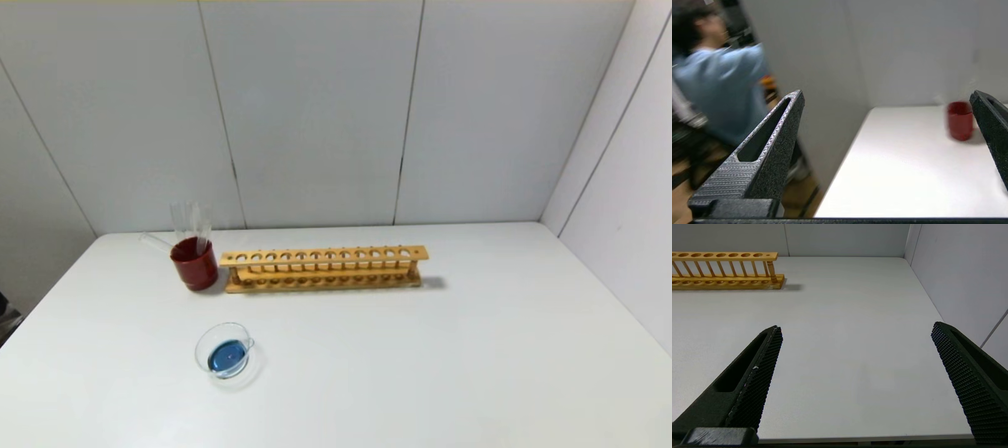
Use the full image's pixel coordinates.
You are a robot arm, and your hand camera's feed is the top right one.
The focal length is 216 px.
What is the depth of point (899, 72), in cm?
78.5
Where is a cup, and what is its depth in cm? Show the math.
Location: (959, 120)
Opposite edges: (959, 101), (961, 141)
Apparent size = sqrt((961 - 959)^2 + (141 - 101)^2) = 40 px
True size: about 11.2 cm
Depth = focal length * true size / apparent size = 216 * 11.2 / 40 = 60.5 cm
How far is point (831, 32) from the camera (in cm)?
78.0
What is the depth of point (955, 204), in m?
0.440
